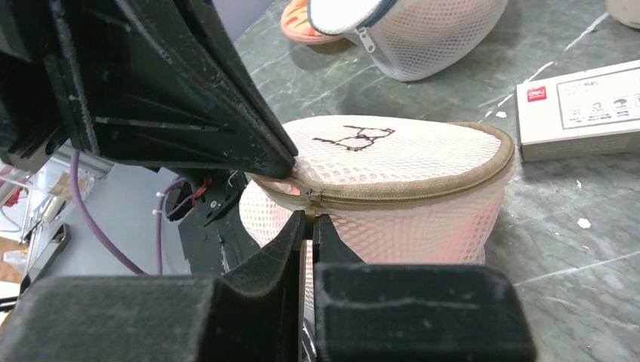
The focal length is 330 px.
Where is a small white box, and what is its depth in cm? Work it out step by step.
Location: (582, 105)
Endpoints: (576, 72), (584, 156)
Span in pixels = sqrt((584 - 576)^2 + (156 - 72)^2) = 84 px
True span: about 6.1 cm
Distance = focal length * true span / span in pixels = 330 * 6.1 / 84 = 24.0 cm
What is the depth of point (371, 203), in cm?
13.8
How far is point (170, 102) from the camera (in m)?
0.126
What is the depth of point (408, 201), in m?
0.137
